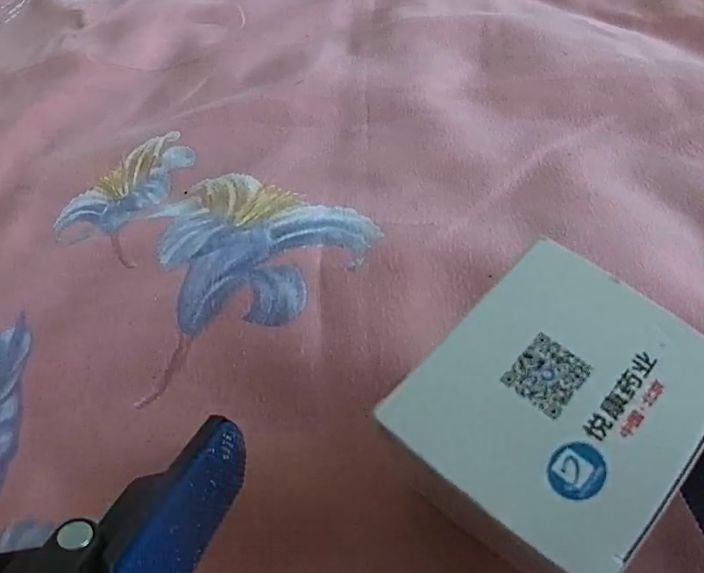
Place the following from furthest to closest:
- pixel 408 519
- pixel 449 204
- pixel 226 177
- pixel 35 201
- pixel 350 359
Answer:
pixel 35 201 → pixel 226 177 → pixel 449 204 → pixel 350 359 → pixel 408 519

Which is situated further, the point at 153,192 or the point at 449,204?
the point at 153,192

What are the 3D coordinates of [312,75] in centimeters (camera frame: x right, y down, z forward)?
(-1.9, -8.8, 21.4)

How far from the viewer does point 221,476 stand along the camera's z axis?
105 millimetres

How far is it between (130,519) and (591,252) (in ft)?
0.433

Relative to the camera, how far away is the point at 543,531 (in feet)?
0.225

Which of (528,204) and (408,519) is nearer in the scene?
(408,519)

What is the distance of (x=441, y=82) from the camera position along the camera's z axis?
19.5cm

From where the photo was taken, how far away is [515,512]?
0.233 feet

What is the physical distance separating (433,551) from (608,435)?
0.189 ft

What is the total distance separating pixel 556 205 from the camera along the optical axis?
0.499 ft

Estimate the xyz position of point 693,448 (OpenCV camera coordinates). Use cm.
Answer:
(5.2, 2.6, 6.9)

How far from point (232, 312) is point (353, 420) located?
0.156 ft

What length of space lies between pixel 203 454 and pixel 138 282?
84 mm

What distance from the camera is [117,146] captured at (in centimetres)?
21.6

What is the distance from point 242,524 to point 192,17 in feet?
0.908

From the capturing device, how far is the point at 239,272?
0.158 metres

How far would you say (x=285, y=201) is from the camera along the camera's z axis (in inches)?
6.76

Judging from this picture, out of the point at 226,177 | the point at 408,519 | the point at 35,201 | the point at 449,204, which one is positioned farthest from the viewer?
the point at 35,201

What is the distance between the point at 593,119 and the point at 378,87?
83mm

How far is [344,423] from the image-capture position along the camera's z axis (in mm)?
131

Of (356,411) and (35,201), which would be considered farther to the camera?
(35,201)

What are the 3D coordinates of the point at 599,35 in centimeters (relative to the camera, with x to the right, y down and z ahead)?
(10.5, -11.2, 20.0)
